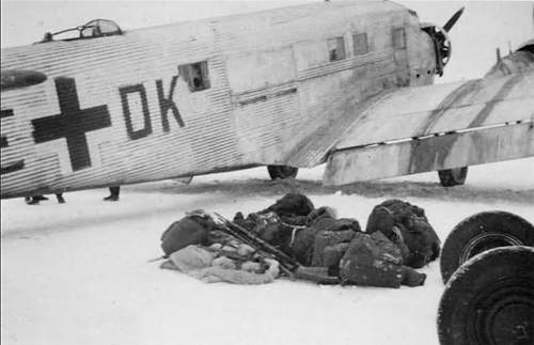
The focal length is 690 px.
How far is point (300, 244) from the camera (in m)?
5.82
